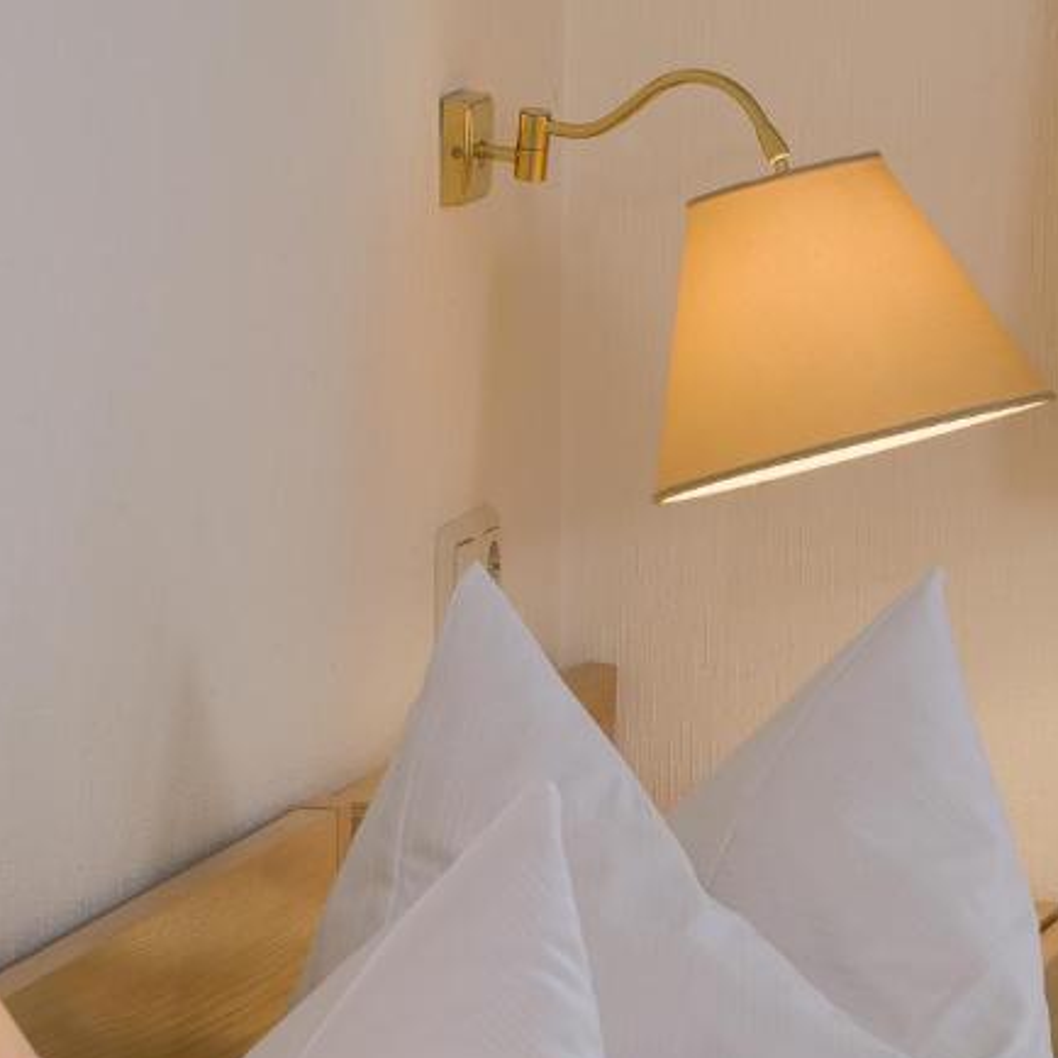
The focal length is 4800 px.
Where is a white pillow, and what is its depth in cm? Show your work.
Position in the image: (805, 878)
Edges: (408, 730), (1044, 1037)
Span in pixels = sqrt((1044 - 408)^2 + (1037 - 730)^2) = 706 px
Physical span ≈ 46.0 cm
Distance = focal length * physical span / span in pixels = 4800 * 46.0 / 706 = 312.7 cm
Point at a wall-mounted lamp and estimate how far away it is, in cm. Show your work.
Position in the image: (786, 305)
Edges: (440, 106), (1010, 415)
Span in pixels = sqrt((1010 - 440)^2 + (415 - 106)^2) = 648 px
Physical span ≈ 45.5 cm
Distance = focal length * physical span / span in pixels = 4800 * 45.5 / 648 = 337.0 cm
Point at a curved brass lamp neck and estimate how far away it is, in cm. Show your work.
Position in the image: (544, 127)
Edges: (440, 149), (764, 110)
Span in pixels = sqrt((764 - 440)^2 + (149 - 110)^2) = 326 px
Physical span ≈ 25.2 cm
Distance = focal length * physical span / span in pixels = 4800 * 25.2 / 326 = 371.0 cm
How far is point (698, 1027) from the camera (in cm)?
297.8
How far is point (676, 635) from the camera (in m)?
4.205
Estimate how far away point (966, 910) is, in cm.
317.4
